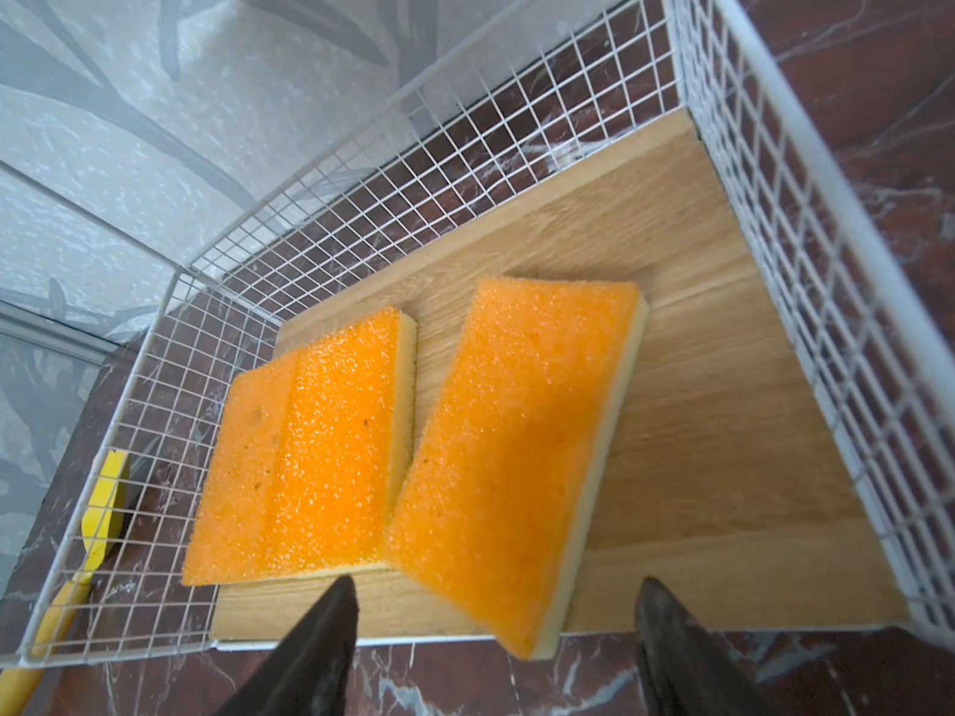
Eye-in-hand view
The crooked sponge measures 7.1 cm across.
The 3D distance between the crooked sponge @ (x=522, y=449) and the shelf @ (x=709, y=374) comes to 6.7 cm.
